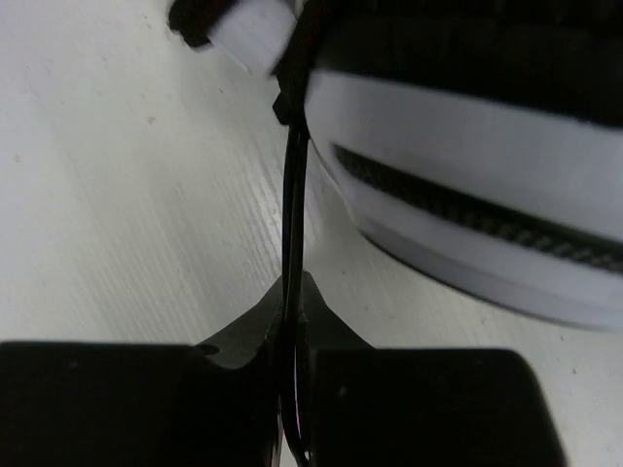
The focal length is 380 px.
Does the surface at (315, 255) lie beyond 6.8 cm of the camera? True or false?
True.
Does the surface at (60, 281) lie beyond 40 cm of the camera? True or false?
False.
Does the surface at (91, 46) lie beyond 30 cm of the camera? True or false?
False.
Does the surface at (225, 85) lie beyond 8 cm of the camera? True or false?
True.
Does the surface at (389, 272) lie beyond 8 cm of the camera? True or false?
True.
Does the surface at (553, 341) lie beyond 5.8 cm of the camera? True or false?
True.
